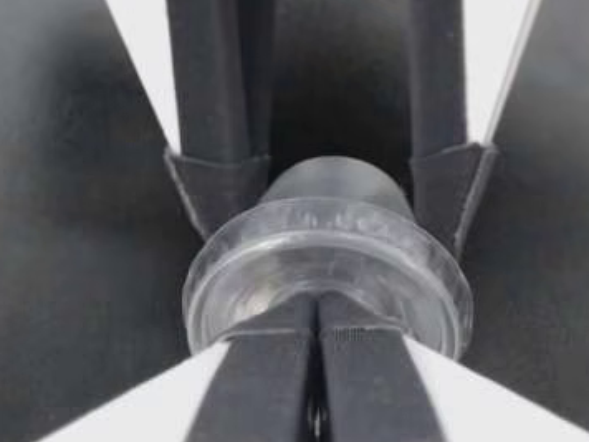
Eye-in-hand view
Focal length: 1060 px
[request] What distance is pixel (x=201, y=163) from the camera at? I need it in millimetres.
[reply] 157
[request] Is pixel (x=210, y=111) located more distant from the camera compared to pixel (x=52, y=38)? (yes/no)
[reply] no
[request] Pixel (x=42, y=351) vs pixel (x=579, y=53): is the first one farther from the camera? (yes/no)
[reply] no
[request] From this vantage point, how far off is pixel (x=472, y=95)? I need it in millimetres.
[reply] 147
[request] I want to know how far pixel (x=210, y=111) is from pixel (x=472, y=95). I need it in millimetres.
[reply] 37
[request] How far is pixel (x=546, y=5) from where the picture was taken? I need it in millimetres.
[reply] 229
